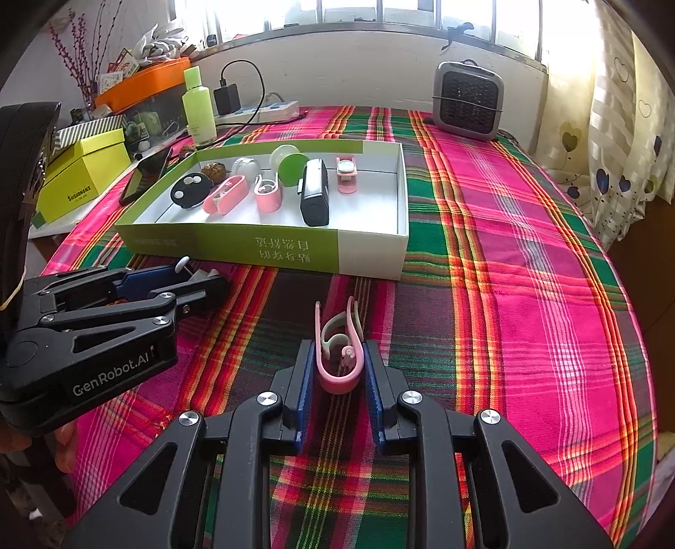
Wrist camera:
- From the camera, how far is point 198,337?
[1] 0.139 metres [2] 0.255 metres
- 1
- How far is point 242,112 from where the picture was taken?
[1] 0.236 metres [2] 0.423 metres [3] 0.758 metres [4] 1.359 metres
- 2
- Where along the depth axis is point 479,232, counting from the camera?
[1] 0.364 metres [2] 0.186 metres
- 2
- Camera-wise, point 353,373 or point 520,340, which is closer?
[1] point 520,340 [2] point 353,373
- 2
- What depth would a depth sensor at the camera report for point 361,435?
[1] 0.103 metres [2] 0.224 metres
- 1
